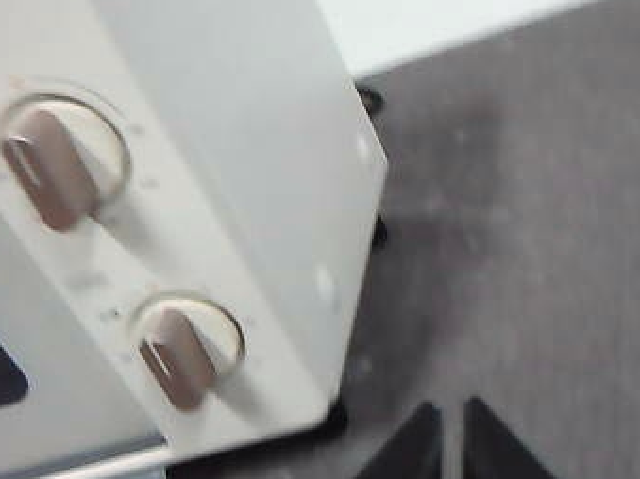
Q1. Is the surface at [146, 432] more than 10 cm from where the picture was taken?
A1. Yes.

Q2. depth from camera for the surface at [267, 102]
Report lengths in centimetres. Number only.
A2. 32.9

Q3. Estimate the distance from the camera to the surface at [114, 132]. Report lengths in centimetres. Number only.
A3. 25.6

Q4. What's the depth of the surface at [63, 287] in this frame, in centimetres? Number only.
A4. 29.1

